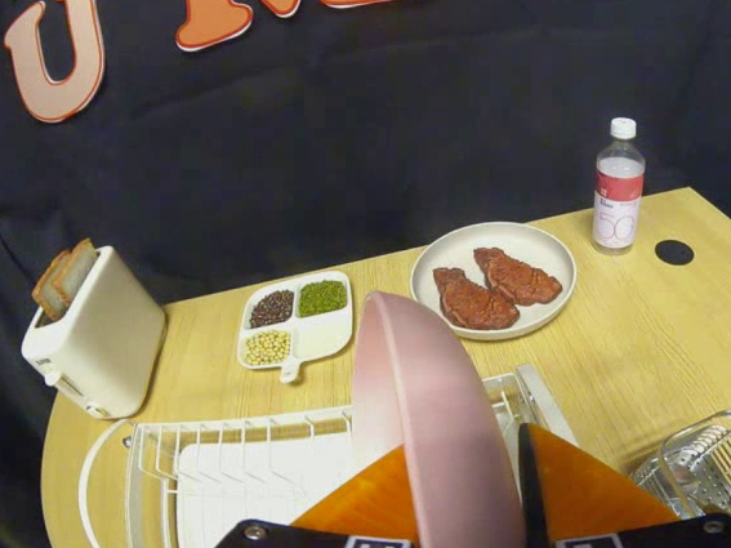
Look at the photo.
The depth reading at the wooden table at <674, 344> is 330 millimetres.
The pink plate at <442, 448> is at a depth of 88 millimetres.
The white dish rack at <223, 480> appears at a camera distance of 347 millimetres.
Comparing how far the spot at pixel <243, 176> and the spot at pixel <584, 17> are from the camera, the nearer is the spot at pixel <584, 17>.
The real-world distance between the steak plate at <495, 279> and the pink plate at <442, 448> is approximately 404 millimetres.
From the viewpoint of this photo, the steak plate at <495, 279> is 467 millimetres away.
